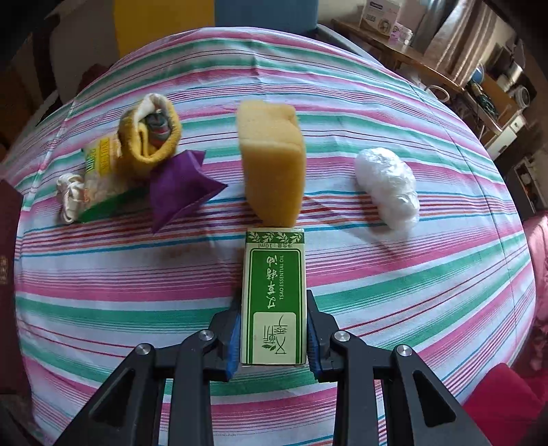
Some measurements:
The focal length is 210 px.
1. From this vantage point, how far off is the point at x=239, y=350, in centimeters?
~8.8 centimeters
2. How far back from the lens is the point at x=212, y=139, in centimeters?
~17.5 centimeters
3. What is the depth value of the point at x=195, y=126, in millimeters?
~180 millimeters
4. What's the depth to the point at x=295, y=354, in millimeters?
~87 millimeters
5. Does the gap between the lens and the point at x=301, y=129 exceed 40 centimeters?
no
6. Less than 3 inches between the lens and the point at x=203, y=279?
no
